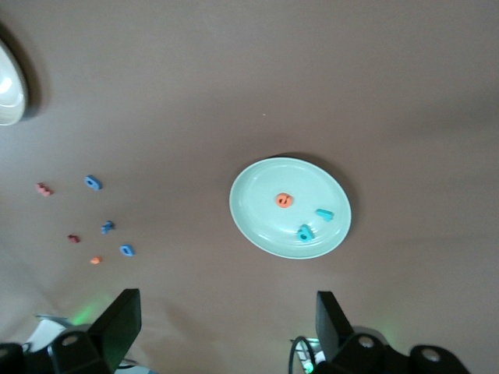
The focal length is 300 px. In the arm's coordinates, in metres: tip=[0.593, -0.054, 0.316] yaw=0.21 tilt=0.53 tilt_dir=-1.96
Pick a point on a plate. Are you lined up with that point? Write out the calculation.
Plate: pixel (270, 222)
Where the gripper would land: (311, 118)
Error right in the picture ≈ -0.053 m
Error up in the picture ≈ -0.195 m
Picture right, in the arm's axes = (cos(yaw), sin(yaw)) = (cos(0.21), sin(0.21)) = (0.978, 0.208)
Picture up, in the arm's axes = (-sin(yaw), cos(yaw)) = (-0.208, 0.978)
Move = error right * picture right + error up * picture up = -0.053 * (0.978, 0.208) + (-0.195) * (-0.208, 0.978) = (-0.011, -0.202) m
Target = tip + move = (0.593, -0.054) + (-0.011, -0.202) = (0.582, -0.256) m
Distance to move = sqrt((-0.011)^2 + (-0.202)^2) = 0.202 m
Lined up (within 0.02 m)? 0.202 >= 0.02, so no
